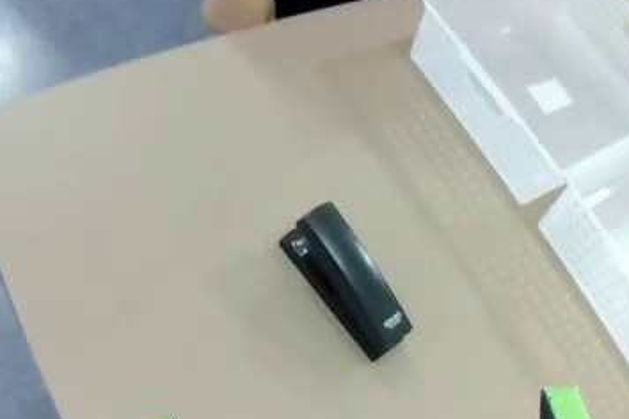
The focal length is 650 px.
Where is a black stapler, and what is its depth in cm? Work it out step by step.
Position in the image: (324, 247)
Endpoints: (302, 219), (395, 343)
Size in pixels = √((395 − 302)² + (343 − 219)²) = 155 px
Real size ≈ 11.0 cm
Distance = focal length × real size ÷ size in pixels = 650 × 11.0 ÷ 155 = 46.1 cm
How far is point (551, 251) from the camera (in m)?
0.566
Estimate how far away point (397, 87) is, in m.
0.608
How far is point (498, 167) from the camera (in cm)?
58.7
